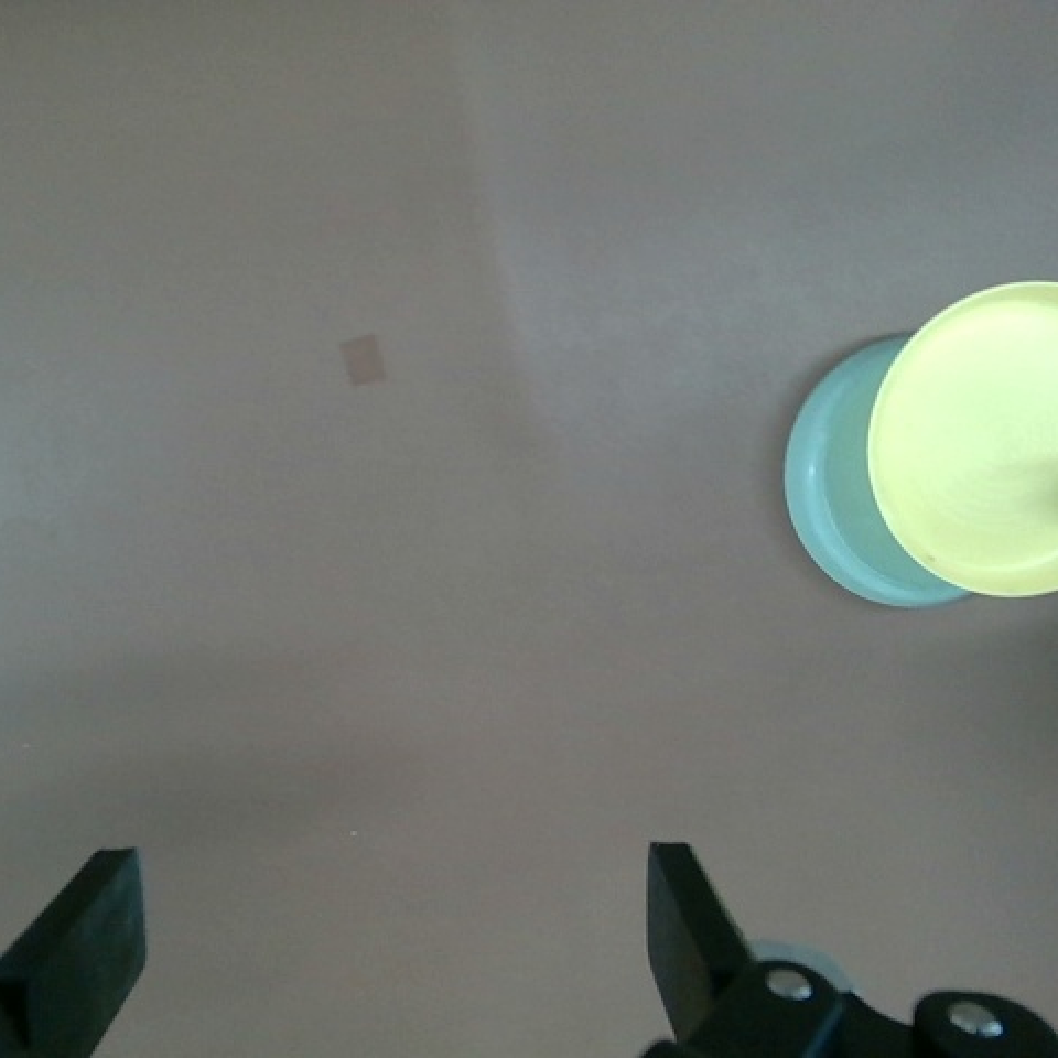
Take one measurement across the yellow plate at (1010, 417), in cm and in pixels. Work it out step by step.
Actual size ≈ 16.3 cm
Opposite edges: (1009, 285), (1009, 596)
Size in pixels = 596 − 285 = 311 px
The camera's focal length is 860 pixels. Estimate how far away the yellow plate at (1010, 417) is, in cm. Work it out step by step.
Distance from the camera = focal length × actual size ÷ size in pixels = 860 × 16.3 ÷ 311 = 45.1 cm
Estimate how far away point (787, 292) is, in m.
0.557
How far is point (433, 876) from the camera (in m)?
0.584
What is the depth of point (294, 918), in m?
0.585
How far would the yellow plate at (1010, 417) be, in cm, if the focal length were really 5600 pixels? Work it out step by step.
Distance from the camera = focal length × actual size ÷ size in pixels = 5600 × 16.3 ÷ 311 = 293.5 cm
